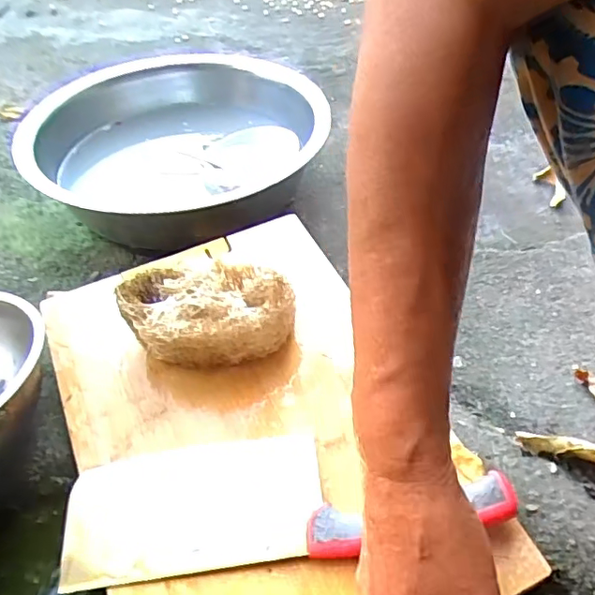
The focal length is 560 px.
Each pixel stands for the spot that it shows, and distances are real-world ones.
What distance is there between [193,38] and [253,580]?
100.6cm

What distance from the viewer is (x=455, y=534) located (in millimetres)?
234

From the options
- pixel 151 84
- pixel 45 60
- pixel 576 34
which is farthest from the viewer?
pixel 45 60

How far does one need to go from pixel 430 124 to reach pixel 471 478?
0.892 feet

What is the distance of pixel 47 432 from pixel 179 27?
91.7 centimetres

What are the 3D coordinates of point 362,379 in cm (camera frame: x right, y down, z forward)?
(2.8, 3.6, 24.5)

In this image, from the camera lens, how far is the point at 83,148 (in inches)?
29.26

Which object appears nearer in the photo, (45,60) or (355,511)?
(355,511)

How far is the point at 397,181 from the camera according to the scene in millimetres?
221

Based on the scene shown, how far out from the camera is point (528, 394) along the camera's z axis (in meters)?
0.498

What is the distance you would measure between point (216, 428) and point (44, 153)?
0.452 metres

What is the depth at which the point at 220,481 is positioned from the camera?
39.5 cm

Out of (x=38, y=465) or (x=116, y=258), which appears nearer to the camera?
(x=38, y=465)

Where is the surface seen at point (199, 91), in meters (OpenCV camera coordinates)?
(-0.138, -0.290, 0.785)

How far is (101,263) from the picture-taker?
2.090ft

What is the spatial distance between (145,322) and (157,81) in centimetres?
48.0

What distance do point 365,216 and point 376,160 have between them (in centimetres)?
2.3

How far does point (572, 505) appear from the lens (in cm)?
40.9

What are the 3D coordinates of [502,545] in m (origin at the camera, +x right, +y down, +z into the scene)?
(0.134, 0.163, 0.369)

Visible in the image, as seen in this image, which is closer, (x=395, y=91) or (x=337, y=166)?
(x=395, y=91)

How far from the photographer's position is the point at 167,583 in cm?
36.1

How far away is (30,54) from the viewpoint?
105.9 centimetres

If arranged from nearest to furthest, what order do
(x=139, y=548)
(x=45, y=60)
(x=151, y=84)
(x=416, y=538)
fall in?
1. (x=416, y=538)
2. (x=139, y=548)
3. (x=151, y=84)
4. (x=45, y=60)
